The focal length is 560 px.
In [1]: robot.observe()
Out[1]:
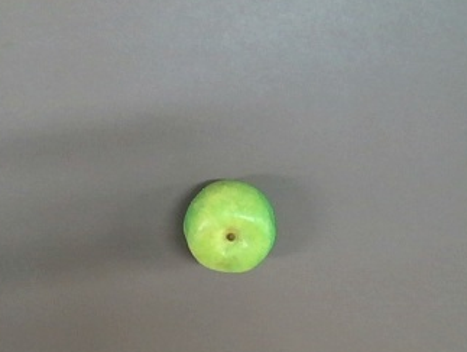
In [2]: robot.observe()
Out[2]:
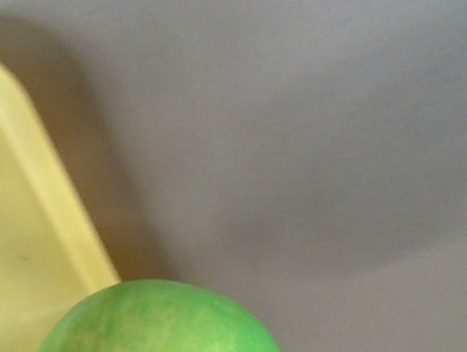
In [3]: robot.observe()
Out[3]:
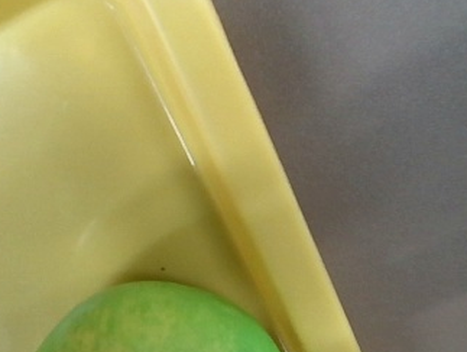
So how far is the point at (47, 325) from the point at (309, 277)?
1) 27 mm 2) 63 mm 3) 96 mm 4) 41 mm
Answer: 3) 96 mm
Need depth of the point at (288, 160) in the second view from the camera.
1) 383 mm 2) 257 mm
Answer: 2) 257 mm
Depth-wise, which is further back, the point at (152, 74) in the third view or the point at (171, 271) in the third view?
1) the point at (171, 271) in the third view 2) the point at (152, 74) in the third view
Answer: 1) the point at (171, 271) in the third view
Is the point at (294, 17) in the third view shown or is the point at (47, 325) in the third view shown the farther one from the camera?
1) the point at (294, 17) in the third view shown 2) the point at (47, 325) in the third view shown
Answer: 2) the point at (47, 325) in the third view shown
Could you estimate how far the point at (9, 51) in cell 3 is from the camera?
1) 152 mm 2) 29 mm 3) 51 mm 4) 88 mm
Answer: 1) 152 mm
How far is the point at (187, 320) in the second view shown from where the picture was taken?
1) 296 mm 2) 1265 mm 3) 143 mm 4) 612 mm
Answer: 3) 143 mm
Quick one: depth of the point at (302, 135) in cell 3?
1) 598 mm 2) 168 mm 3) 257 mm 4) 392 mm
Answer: 2) 168 mm
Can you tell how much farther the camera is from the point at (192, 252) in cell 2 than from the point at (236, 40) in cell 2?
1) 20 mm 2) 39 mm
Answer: 2) 39 mm
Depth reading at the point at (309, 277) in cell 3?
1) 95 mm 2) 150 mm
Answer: 2) 150 mm
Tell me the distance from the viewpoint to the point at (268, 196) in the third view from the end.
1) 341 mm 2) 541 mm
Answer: 2) 541 mm
